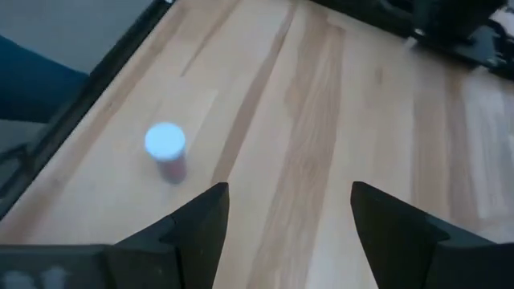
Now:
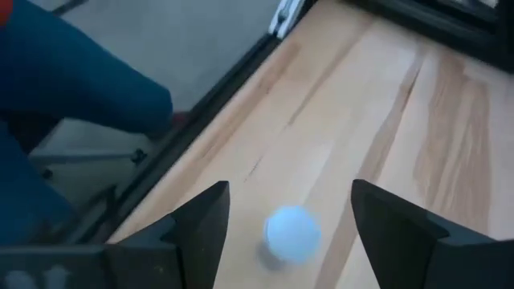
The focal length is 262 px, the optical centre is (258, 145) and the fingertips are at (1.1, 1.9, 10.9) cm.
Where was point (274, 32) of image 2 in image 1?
out of view
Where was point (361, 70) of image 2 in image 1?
[242, 25]
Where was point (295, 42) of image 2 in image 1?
[183, 5]
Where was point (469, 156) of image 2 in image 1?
[326, 84]
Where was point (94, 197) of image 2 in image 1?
[5, 156]
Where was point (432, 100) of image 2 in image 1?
[301, 44]
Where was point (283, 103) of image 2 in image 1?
[174, 61]
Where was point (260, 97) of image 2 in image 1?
[154, 57]
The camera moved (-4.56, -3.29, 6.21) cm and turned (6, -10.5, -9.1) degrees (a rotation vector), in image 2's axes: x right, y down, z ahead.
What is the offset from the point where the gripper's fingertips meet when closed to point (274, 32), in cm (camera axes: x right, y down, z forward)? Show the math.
Same point in image 1: out of view, so can't triangulate
Depth ~ 28.3 cm
Right of the camera ~ 1.7 cm
Down from the camera ~ -12.4 cm
Offset = (right, down, depth) - fingertips = (1.7, -12.4, 28.3) - (1.1, 1.9, 10.9) = (0.6, -14.3, 17.4) cm
Would closing now pinch that exact spot? no
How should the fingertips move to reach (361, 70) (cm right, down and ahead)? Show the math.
Same point in image 1: (242, 25)
Lens distortion: small
With the camera's turn undone = (242, 25) rotated by (-6, 10.5, 9.1) degrees = (306, 58)
Parallax in x = 306 - 361 = -55 px
Pixels from centre = 306 - 258 = 48 px
Depth = (focal length * move right - pixels from centre * move ahead) / parallax = (262 * (-4.56) - 48 * 6.21) / (-55) = (-1194.72 - 298.08) / (-55) = -1492.8 / (-55) = 27.1 cm
Right of the camera = (x - centre x) * depth / focal length = (361 - 258) * 27.1 / 262 = 10.7 cm
Down from the camera = (y - centre y) * depth / focal length = (70 - 145) * 27.1 / 262 = -7.8 cm
Offset = (right, down, depth) - fingertips = (10.7, -7.8, 27.1) - (1.1, 1.9, 10.9) = (9.6, -9.7, 16.2) cm
Would closing now pinch that exact spot? no
